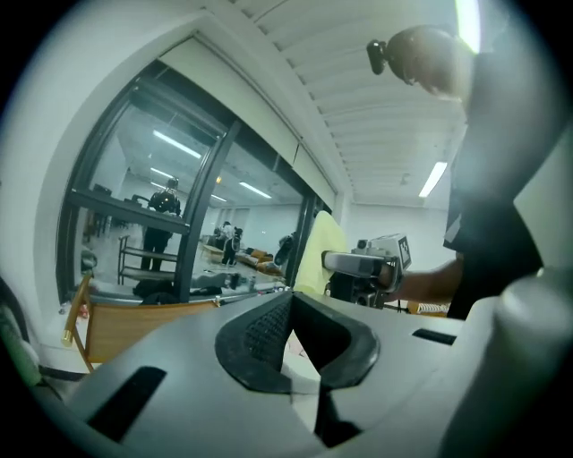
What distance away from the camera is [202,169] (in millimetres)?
892

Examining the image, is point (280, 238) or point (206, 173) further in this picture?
point (280, 238)

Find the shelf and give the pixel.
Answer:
[134, 326]

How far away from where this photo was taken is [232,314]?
0.213 feet

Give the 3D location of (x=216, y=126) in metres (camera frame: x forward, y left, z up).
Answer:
(0.855, 0.578, 0.805)

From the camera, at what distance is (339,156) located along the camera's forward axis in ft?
7.26

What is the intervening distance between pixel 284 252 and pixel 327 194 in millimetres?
1451

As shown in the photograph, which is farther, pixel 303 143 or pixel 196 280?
pixel 303 143

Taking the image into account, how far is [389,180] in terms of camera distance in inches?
93.12

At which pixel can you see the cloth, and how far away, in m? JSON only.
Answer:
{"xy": [316, 250], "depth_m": 0.169}

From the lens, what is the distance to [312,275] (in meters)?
0.15

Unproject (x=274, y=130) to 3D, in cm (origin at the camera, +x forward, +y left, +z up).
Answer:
(128.3, 15.5, 105.9)

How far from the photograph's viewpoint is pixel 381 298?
18.8 cm

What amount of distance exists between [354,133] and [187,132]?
2053 mm

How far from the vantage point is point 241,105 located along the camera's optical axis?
3.002 ft

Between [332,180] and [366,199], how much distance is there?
1.47 meters

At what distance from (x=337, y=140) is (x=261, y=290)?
8.338 feet

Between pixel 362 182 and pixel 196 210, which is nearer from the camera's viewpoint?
pixel 196 210

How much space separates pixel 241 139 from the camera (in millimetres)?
1220
